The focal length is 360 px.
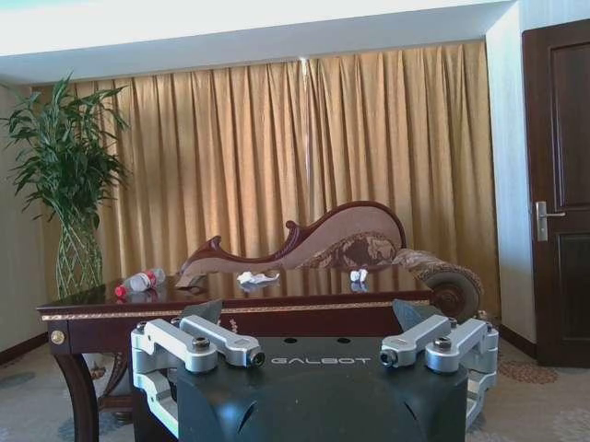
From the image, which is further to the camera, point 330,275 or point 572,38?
point 572,38

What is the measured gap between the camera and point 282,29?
2413mm

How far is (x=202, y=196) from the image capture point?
129.39 inches

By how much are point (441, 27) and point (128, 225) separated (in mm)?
3051

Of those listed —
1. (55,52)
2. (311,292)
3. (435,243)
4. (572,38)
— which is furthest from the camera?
(435,243)

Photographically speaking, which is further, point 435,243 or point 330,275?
point 435,243

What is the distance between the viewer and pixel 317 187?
125.03 inches

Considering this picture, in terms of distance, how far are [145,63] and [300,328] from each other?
2.70 metres

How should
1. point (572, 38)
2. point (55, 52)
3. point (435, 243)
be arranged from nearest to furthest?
point (572, 38) < point (55, 52) < point (435, 243)

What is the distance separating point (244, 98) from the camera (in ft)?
10.50

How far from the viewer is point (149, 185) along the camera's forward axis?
3.30 metres

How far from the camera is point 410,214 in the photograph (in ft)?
10.36

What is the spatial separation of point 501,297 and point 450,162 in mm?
1184

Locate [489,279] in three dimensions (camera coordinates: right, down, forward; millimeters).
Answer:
(1704, 483, 3089)

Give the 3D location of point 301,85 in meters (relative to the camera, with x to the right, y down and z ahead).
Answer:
(0.094, -1.216, 3.154)

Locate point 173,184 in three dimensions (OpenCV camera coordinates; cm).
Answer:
(-107.1, -35.6, 328.7)

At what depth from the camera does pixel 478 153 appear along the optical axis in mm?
3089

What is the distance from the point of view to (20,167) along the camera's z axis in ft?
8.23

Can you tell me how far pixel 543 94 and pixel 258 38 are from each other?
6.117 feet

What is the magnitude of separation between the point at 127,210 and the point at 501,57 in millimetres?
3253

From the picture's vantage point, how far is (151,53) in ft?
8.77

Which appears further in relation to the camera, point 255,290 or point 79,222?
point 79,222

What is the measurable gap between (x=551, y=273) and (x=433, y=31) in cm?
187.9
